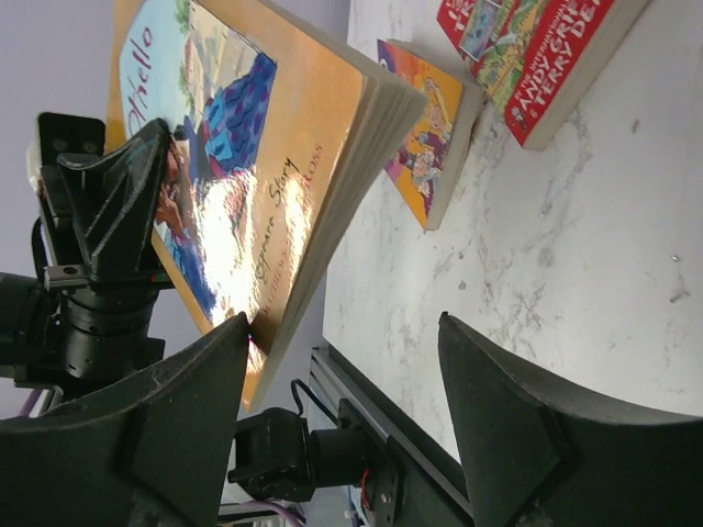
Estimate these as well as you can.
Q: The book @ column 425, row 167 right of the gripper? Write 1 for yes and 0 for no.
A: 1
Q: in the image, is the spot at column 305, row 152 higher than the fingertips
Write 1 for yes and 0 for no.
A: 1.
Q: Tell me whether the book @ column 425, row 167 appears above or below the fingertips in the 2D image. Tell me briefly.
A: In the 2D image, the book @ column 425, row 167 is above the fingertips.
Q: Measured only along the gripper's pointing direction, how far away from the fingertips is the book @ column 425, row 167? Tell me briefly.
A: 0.237 m ahead.
